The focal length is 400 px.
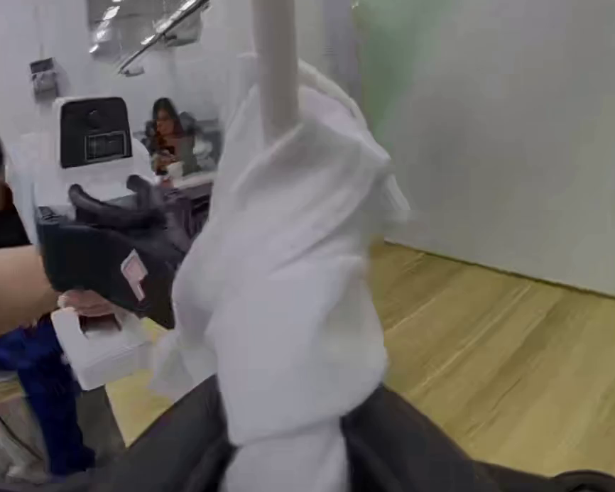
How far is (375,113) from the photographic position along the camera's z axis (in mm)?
936

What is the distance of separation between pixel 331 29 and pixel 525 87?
56.8 cm

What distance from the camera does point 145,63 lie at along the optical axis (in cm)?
377.8

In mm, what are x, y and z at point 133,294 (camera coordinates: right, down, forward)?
(-72, 22, 160)

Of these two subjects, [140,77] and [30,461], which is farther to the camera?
[140,77]

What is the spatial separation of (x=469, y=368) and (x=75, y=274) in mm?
541

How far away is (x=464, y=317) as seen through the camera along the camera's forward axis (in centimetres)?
67.2

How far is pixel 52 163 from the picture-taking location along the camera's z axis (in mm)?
190

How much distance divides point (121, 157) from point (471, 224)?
74.7 centimetres

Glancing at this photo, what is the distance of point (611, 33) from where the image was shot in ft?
1.535

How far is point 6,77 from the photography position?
277.0 centimetres

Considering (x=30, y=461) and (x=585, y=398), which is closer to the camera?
(x=585, y=398)

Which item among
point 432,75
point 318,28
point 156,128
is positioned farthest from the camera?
point 156,128

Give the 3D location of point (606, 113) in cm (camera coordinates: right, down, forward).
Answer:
(49.7, -19.1, 52.3)

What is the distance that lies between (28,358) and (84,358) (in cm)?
104.3

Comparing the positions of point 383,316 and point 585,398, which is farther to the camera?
point 383,316

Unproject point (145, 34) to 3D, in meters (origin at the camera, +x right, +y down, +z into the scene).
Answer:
(-1.780, -2.237, 3.720)

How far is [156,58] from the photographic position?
3842 millimetres

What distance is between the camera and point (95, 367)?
0.266 m

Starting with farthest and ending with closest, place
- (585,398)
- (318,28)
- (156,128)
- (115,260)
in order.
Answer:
(156,128) → (318,28) → (585,398) → (115,260)

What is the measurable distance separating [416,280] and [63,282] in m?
0.736

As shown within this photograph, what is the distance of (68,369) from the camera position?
112.8 cm

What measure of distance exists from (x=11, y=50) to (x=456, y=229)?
393.3 cm
